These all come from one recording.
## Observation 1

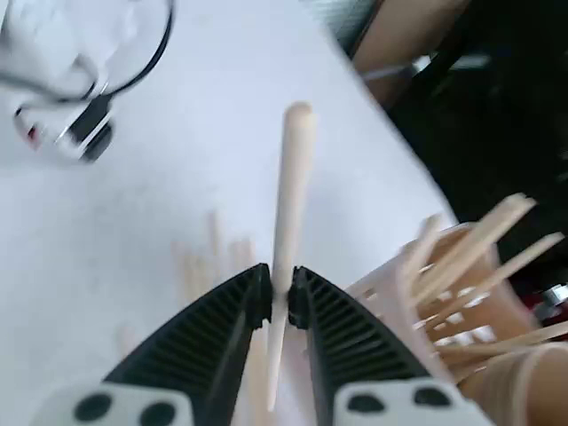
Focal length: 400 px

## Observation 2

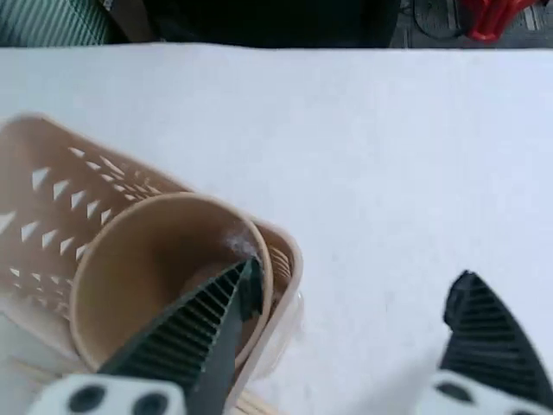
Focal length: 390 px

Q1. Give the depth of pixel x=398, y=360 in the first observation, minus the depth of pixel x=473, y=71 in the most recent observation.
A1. -25.0 cm.

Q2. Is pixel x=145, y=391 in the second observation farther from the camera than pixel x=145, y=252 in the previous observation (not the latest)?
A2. No.

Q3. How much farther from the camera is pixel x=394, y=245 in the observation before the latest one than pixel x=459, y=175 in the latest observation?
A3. 8.7 cm.

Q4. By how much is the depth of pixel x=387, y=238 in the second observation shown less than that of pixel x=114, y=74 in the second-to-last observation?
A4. 5.7 cm.

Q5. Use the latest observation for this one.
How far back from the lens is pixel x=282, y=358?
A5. 28.1 cm.

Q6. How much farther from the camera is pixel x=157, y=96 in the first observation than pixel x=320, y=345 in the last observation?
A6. 8.3 cm.

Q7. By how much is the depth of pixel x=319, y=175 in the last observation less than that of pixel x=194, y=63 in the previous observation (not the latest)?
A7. 7.1 cm.

